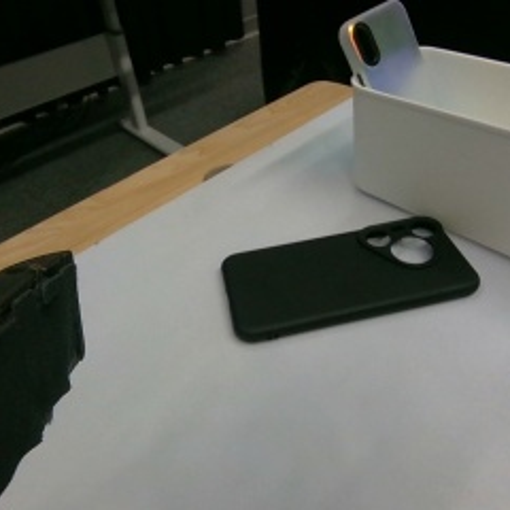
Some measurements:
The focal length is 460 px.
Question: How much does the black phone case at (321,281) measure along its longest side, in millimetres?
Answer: About 159 millimetres

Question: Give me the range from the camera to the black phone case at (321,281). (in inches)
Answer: About 12.1 inches

